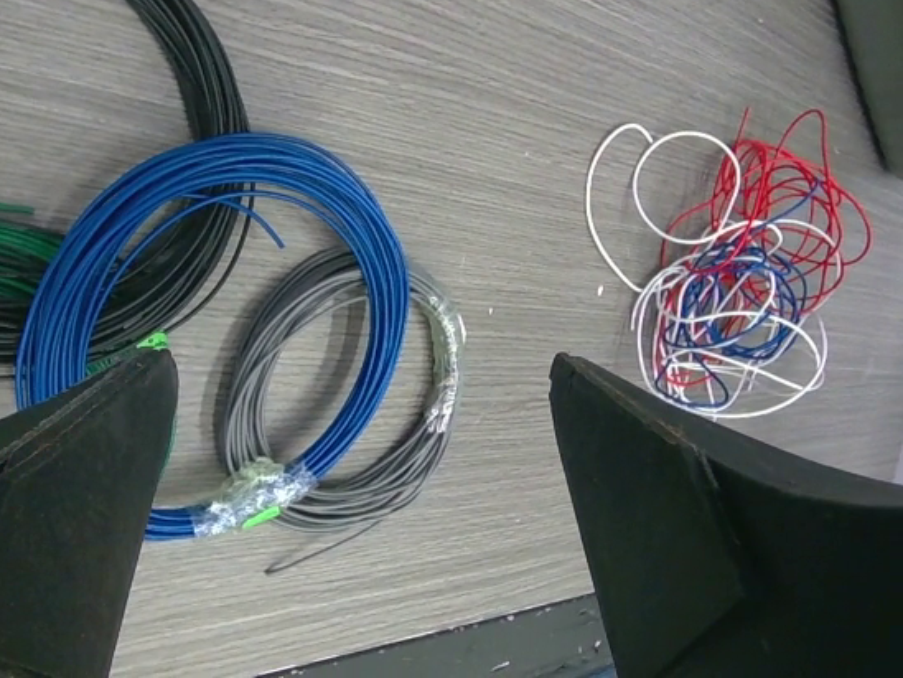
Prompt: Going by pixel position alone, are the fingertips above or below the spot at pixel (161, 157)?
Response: below

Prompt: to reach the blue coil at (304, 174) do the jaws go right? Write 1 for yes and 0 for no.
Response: 0

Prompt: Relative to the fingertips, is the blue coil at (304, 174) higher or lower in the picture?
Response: higher

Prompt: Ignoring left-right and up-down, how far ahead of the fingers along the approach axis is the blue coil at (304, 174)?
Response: 3.6 in

